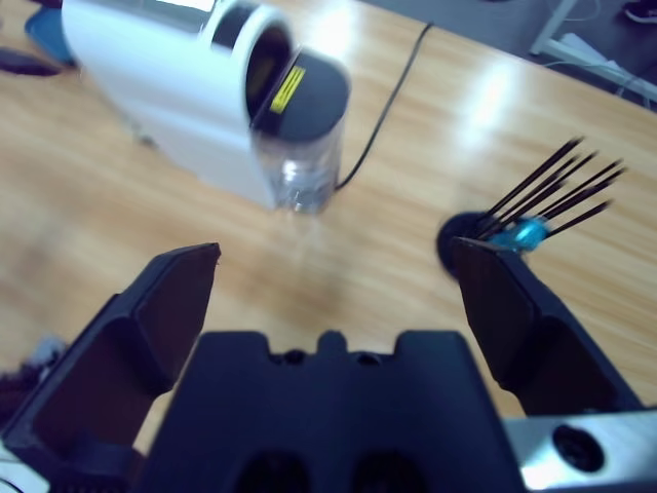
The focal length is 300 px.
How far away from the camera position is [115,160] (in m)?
0.452

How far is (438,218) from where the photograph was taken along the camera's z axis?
0.435 metres

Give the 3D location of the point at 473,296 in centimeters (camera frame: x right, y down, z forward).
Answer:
(4.9, 1.3, 10.8)

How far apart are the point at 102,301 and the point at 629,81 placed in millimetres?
2138

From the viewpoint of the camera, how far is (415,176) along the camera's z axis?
0.451 metres

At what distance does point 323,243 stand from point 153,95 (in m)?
0.247

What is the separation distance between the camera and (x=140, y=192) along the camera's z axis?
1.442ft

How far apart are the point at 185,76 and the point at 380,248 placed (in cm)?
28.7

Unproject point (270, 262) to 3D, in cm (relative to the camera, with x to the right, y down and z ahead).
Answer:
(-9.0, 0.3, 41.6)

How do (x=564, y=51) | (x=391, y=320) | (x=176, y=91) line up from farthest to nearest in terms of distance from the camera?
(x=564, y=51) > (x=391, y=320) > (x=176, y=91)

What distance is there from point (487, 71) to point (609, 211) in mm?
289

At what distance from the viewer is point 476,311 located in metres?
0.106

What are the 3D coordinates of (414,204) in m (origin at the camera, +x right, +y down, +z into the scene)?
(0.113, -0.080, 0.440)

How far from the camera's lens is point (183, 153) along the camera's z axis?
38.5 cm

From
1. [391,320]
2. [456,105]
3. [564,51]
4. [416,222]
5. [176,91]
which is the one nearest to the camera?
[176,91]

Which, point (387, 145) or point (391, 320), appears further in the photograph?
point (387, 145)

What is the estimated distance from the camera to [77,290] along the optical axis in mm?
402

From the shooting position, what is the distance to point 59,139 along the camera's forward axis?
18.14 inches

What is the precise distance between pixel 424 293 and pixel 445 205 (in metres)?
0.132

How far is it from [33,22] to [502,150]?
85.7 cm

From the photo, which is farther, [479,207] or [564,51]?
[564,51]

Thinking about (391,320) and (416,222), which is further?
(416,222)

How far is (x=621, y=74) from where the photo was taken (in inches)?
54.26
